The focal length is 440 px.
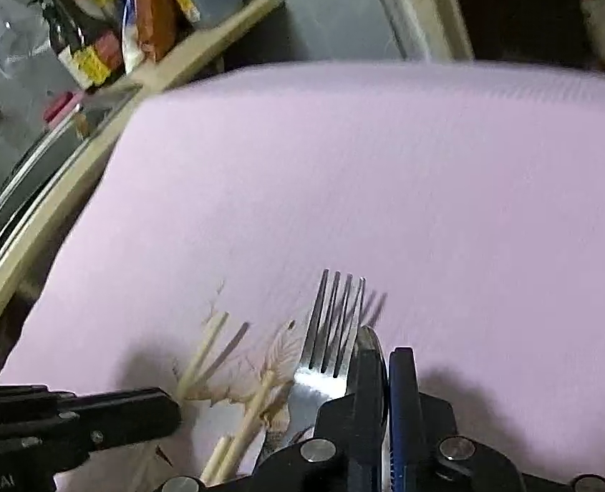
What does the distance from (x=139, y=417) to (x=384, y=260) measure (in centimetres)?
12.6

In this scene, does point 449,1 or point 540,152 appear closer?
point 540,152

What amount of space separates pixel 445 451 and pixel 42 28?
111.3 cm

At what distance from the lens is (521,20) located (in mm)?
1098

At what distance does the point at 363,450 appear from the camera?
8.0 centimetres

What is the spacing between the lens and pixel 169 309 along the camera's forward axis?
10.05 inches

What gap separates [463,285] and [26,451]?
0.171 meters

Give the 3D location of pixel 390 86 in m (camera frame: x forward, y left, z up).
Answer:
(0.246, -0.050, 0.095)

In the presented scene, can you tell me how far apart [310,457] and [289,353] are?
0.389 feet

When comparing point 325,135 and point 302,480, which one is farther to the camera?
point 325,135

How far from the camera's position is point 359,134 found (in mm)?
242

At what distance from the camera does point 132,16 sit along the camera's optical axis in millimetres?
665

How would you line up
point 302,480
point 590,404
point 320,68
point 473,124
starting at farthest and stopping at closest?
point 320,68 → point 473,124 → point 590,404 → point 302,480

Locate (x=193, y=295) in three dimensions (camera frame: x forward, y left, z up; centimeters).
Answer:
(25.2, 6.4, -2.8)

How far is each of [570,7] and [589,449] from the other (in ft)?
4.425

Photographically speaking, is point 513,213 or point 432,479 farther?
point 513,213

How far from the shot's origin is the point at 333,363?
0.177 m

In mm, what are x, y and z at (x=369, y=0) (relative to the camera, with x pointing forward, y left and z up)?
(540, -82, 342)

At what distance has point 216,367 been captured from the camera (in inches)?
8.30

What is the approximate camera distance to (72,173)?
523 mm

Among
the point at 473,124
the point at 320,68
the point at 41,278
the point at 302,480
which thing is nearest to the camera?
the point at 302,480

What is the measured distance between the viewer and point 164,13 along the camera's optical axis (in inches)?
24.87

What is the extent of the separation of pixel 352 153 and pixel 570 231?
126 millimetres
